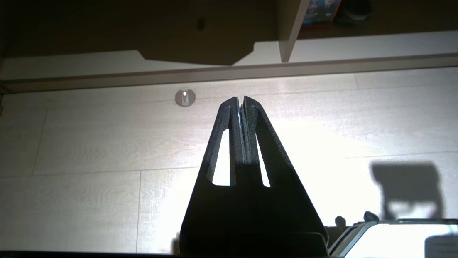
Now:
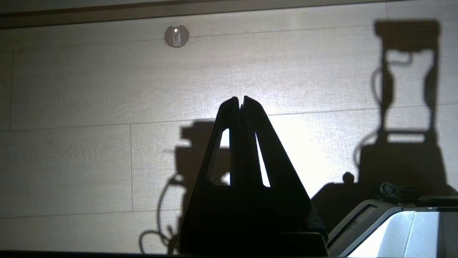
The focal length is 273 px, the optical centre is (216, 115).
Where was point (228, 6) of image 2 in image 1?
[228, 75]
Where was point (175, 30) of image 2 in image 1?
[184, 93]
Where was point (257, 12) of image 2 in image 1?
[251, 80]
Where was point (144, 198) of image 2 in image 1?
[148, 240]
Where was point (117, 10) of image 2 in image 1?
[139, 77]
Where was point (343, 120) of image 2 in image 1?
[330, 167]
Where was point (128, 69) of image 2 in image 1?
[143, 123]
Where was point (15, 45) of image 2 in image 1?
[50, 104]
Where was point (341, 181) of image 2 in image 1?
[333, 224]
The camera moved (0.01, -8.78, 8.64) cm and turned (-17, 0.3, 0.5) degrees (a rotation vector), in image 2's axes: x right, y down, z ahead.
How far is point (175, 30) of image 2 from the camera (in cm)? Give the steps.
In image 1: (184, 93)
Lens distortion: small
Corrected for the turn = (184, 93) rotated by (17, -0.3, -0.5) degrees = (180, 7)
Disparity in y = 7 - 30 = -23 px
Pixels from centre = 7 - 115 = -108 px
Depth = (focal length * move down - pixels from centre * move ahead) / disparity = (273 * (-8.78) - (-108) * 8.64) / (-23) = (-2396.94 - (-933.12)) / (-23) = -1463.82 / (-23) = 63.6 cm
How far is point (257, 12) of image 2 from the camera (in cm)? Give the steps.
In image 1: (251, 80)
Lens distortion: small
Corrected for the turn = (251, 80) rotated by (17, -0.3, -0.5) degrees = (252, -9)
Disparity in y = -9 - 12 = -21 px
Pixels from centre = -9 - 115 = -124 px
Depth = (focal length * move down - pixels from centre * move ahead) / disparity = (273 * (-8.78) - (-124) * 8.64) / (-21) = (-2396.94 - (-1071.36)) / (-21) = -1325.58 / (-21) = 63.1 cm
